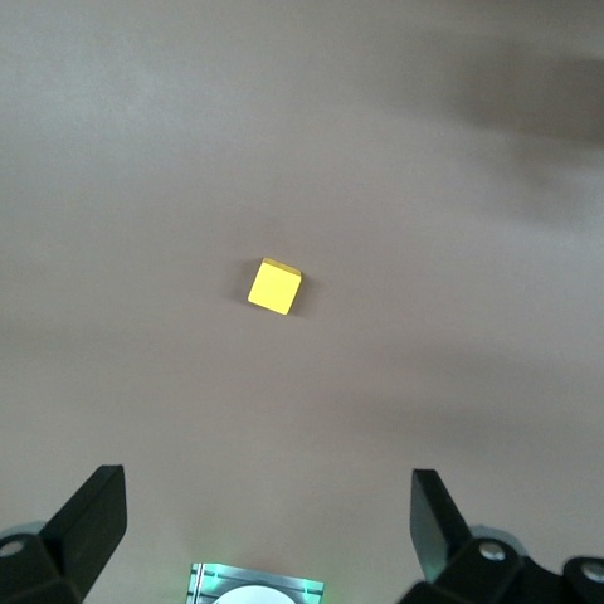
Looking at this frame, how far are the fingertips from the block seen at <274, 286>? About 414 mm
